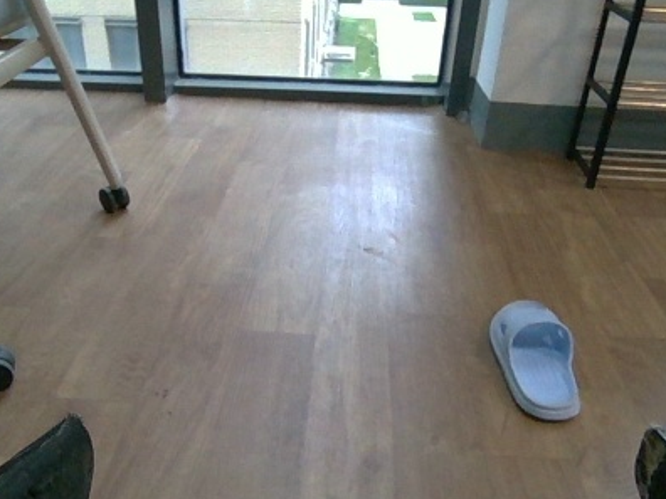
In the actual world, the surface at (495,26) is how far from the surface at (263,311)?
103 centimeters
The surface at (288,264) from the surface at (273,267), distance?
3 centimeters
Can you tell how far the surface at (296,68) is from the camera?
218 centimeters
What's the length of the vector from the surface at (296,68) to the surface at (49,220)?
115 centimeters
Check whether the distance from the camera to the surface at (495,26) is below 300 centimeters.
yes
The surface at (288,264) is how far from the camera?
114 centimeters
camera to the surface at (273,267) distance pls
112 centimeters
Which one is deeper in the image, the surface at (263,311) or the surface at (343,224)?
the surface at (343,224)
